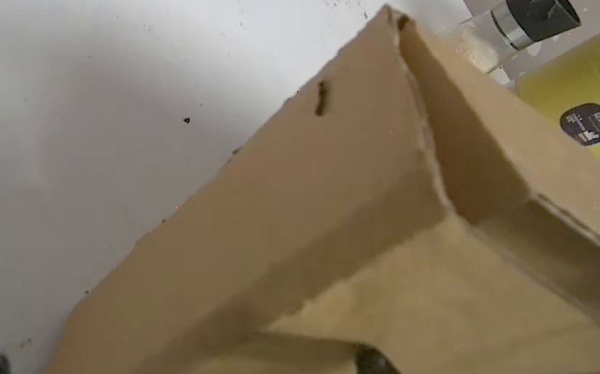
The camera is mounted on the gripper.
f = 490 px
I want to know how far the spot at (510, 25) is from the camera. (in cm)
53.5cm
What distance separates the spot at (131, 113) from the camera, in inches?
9.8in
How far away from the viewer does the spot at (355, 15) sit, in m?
0.503m
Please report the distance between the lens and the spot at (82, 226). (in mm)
207mm
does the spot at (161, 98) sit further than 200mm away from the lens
yes
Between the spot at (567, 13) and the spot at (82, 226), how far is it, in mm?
502mm
